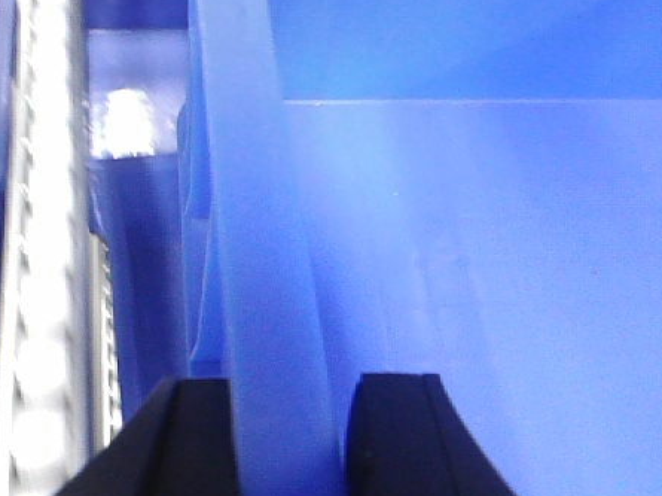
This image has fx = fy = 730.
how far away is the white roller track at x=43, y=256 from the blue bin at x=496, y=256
about 229 mm
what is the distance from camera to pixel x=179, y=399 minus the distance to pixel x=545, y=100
about -273 mm
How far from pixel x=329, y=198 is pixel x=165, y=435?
about 248 mm
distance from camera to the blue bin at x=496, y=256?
about 332 mm
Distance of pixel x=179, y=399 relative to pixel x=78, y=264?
about 301 mm
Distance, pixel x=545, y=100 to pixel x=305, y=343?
about 298 mm
